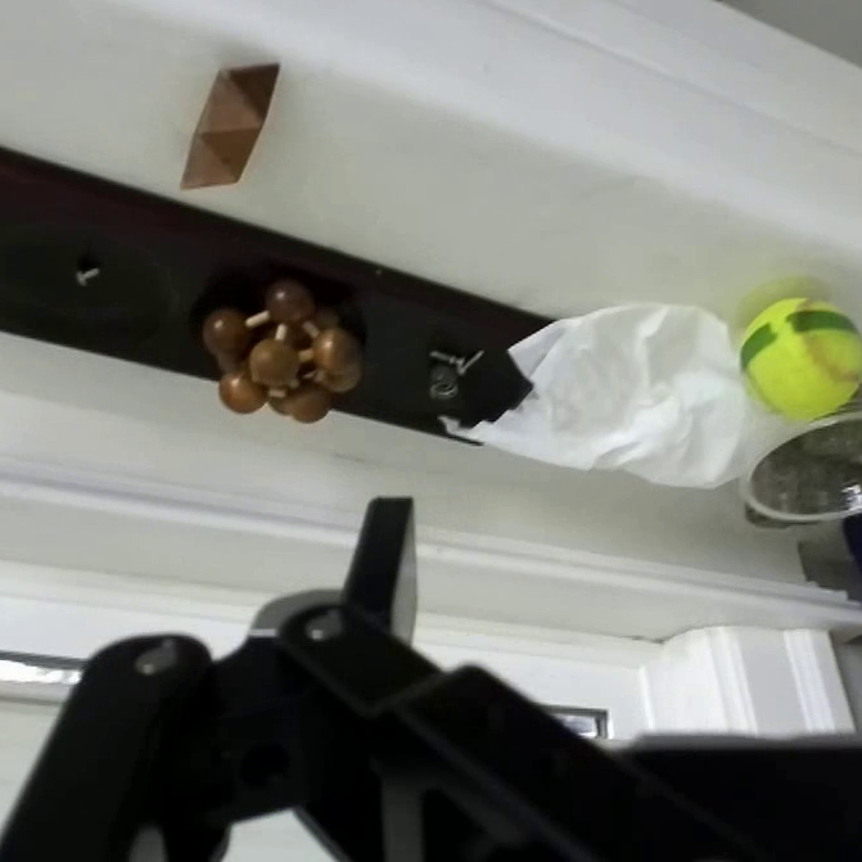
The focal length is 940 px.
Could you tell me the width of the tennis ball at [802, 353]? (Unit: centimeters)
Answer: 6.5 centimeters.
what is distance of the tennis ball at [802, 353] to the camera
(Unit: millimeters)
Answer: 477 millimeters.
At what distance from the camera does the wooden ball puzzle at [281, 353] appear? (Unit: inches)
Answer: 17.6 inches.
